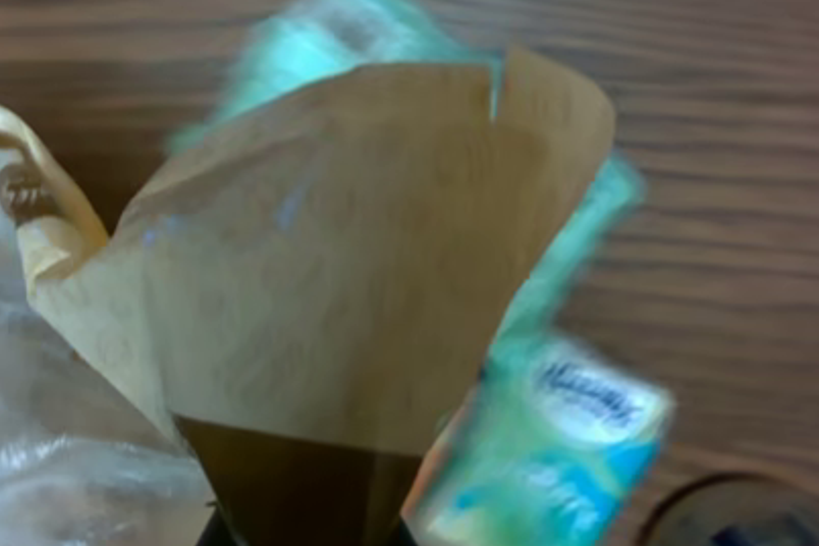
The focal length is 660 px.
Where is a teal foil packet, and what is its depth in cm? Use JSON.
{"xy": [567, 420], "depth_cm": 19.7}
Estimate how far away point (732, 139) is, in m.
0.20
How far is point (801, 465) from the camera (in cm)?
21.9
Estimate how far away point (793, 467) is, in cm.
21.9
